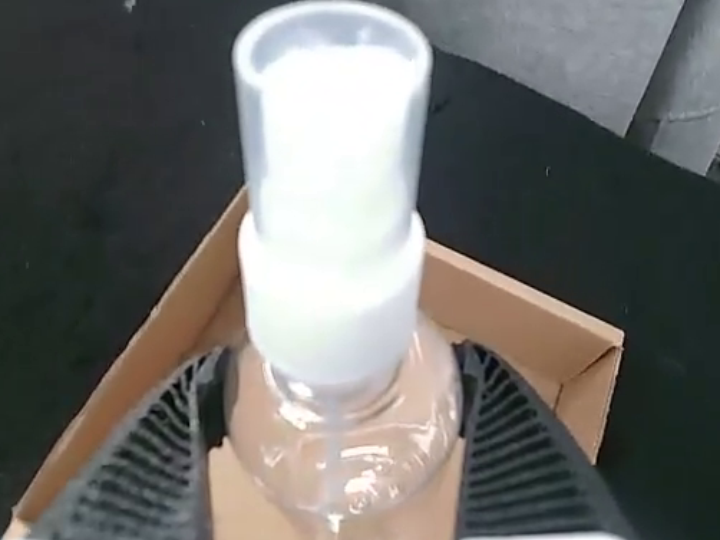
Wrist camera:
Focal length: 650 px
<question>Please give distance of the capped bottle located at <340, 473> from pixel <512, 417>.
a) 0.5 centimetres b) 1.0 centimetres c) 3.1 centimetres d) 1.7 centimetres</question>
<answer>c)</answer>
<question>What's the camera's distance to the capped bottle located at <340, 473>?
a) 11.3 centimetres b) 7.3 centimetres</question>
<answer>a)</answer>
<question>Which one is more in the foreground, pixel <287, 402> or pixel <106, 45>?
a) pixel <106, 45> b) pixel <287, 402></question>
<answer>b)</answer>
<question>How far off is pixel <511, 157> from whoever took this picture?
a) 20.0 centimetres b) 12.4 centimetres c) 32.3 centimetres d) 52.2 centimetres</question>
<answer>c)</answer>
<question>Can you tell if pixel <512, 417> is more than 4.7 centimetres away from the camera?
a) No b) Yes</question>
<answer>b)</answer>
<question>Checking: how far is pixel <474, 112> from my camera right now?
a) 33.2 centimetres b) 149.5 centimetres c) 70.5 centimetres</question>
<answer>a)</answer>
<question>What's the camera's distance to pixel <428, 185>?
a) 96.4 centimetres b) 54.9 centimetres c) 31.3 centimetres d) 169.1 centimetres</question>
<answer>c)</answer>
